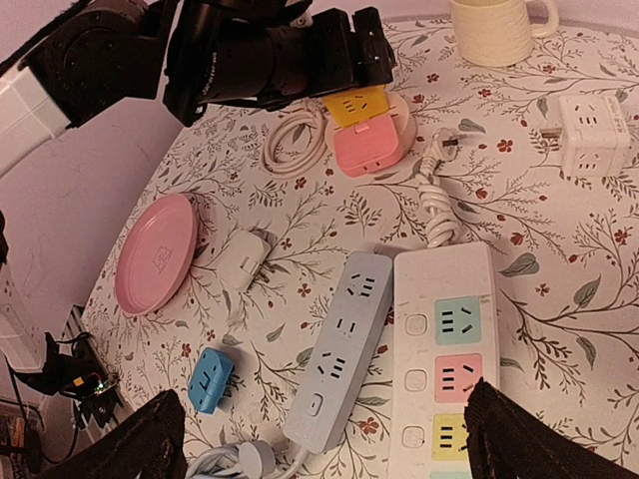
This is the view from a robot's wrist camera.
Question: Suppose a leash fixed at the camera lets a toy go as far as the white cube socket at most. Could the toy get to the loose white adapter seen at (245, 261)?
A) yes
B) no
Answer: B

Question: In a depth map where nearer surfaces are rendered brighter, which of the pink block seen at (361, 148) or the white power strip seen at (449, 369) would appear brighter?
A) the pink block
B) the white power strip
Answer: B

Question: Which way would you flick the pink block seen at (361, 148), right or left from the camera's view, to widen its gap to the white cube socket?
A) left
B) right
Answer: A

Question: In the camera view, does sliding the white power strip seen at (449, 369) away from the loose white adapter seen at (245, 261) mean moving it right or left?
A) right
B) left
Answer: A

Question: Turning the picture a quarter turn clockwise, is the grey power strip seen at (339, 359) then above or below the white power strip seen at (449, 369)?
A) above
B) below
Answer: A

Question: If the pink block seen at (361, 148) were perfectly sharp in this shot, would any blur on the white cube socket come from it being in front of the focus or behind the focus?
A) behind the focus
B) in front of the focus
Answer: B

